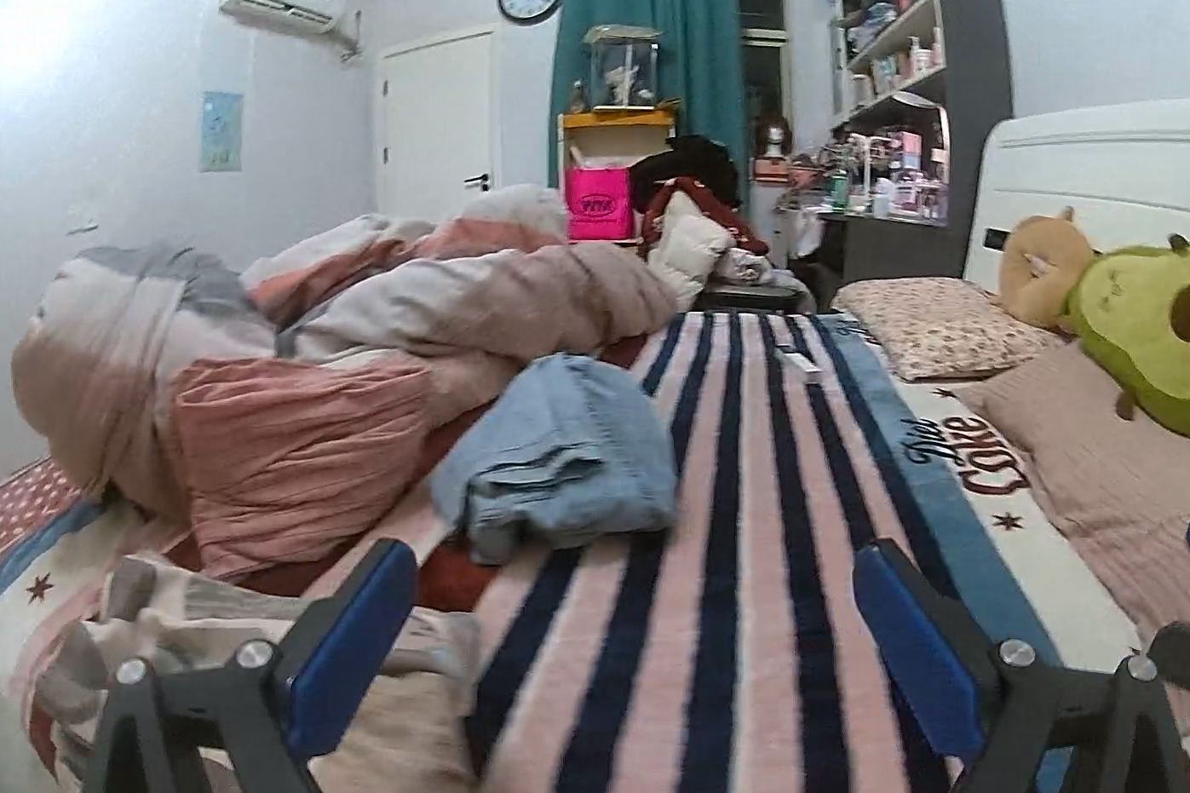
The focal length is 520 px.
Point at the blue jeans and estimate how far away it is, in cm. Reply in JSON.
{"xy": [565, 456], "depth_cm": 45.1}
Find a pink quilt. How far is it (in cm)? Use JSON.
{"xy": [301, 397], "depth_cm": 42.9}
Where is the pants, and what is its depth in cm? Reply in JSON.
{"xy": [399, 740], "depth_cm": 16.6}
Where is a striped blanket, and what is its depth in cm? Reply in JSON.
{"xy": [727, 584], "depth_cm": 41.7}
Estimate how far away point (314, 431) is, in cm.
43.4
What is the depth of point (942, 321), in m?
0.93
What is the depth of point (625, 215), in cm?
269.8
